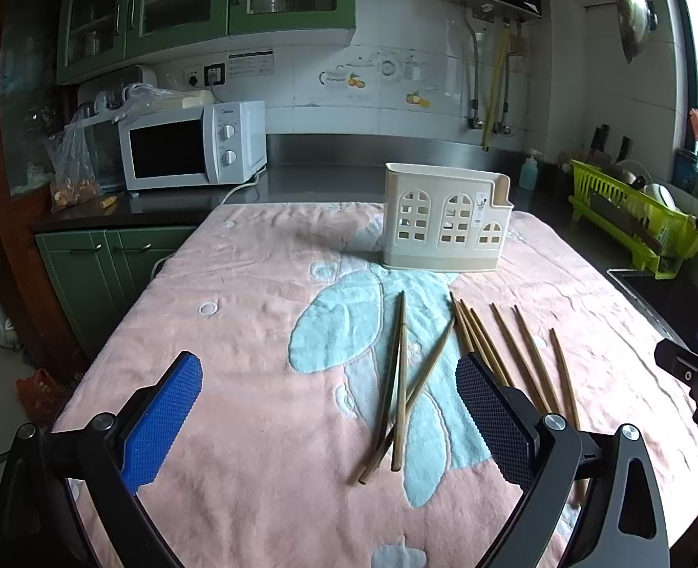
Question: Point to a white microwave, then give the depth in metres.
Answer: (193, 147), 0.774 m

